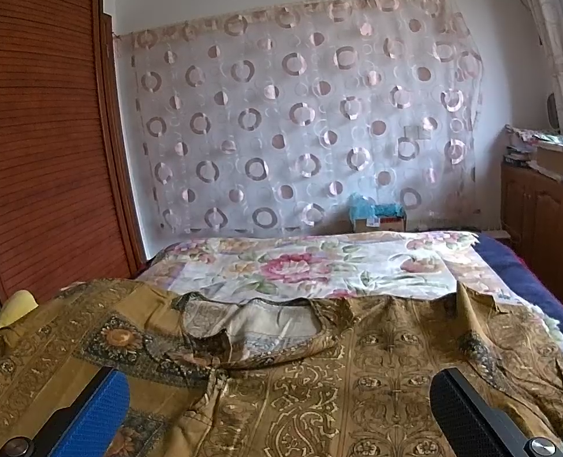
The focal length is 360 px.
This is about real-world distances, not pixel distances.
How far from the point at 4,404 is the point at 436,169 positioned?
2.200 m

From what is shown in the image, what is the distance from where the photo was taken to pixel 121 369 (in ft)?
1.033

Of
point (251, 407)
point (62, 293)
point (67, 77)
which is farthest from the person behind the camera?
point (67, 77)

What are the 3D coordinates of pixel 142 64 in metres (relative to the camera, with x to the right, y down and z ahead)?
(-0.907, -1.115, 2.068)

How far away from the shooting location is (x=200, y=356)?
34.2 cm

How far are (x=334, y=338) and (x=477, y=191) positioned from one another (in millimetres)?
2051

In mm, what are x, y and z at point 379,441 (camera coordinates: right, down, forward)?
(71, 149, 213)

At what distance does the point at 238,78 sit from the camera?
6.638 ft

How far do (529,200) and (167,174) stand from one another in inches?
86.76

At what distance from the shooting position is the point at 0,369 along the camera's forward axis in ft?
0.898

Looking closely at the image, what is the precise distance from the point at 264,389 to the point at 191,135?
207.9 centimetres

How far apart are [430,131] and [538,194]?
0.735 m

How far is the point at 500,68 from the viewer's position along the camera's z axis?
1.778 metres

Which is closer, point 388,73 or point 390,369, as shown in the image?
point 390,369

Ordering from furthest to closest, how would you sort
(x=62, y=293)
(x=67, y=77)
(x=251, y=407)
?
(x=67, y=77) → (x=62, y=293) → (x=251, y=407)

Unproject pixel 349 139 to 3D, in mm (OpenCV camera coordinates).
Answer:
(397, -531, 2049)

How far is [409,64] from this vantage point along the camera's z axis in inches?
73.29

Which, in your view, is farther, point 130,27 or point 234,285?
point 130,27

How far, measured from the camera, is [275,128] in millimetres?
2083

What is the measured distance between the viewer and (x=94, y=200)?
118.9cm

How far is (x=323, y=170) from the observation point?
211.8 cm

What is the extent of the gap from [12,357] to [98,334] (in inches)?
4.38

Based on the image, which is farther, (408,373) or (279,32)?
(279,32)
